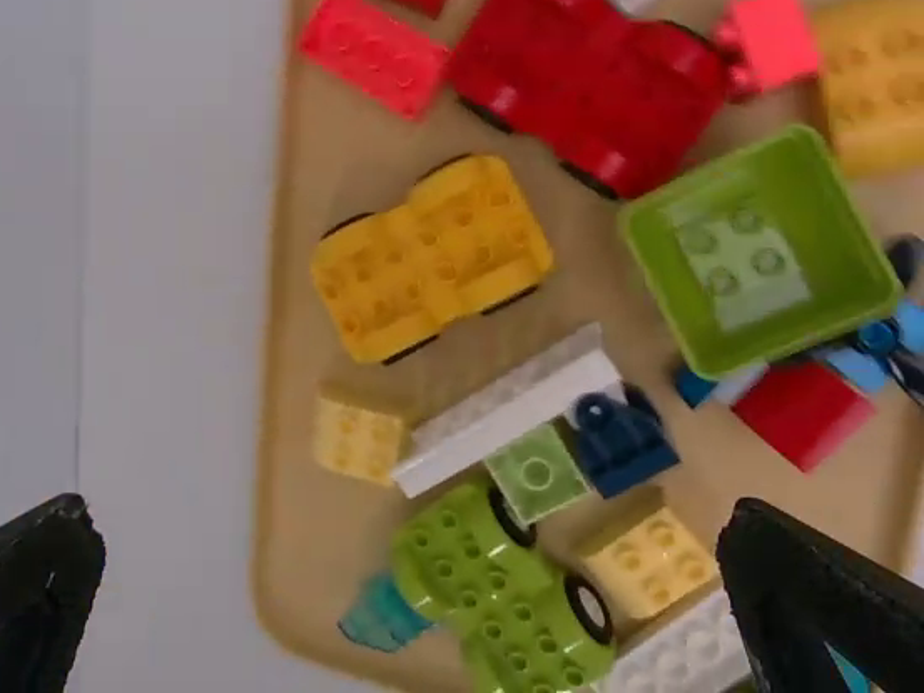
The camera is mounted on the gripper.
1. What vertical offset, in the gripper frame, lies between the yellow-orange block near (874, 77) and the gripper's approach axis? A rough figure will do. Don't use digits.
Up four centimetres.
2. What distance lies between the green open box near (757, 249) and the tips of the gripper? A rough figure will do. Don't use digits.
Eighteen centimetres.
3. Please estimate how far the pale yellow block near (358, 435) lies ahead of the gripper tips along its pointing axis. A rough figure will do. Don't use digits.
Sixteen centimetres.
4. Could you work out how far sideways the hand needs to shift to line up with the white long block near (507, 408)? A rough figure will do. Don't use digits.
Right four centimetres.
